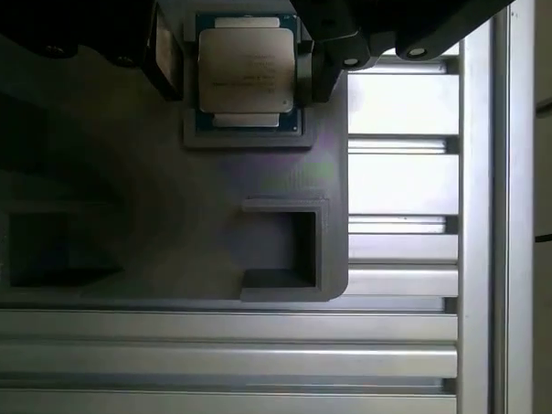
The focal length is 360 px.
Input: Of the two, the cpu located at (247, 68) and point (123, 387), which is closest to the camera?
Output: The cpu located at (247, 68)
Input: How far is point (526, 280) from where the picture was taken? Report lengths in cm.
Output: Approximately 17.7 cm
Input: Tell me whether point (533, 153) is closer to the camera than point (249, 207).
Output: Nope
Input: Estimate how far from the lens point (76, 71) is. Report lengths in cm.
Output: Approximately 17.2 cm
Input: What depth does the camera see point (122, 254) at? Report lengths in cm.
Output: Approximately 17.2 cm
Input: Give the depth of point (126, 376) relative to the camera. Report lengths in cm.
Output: Approximately 18.0 cm
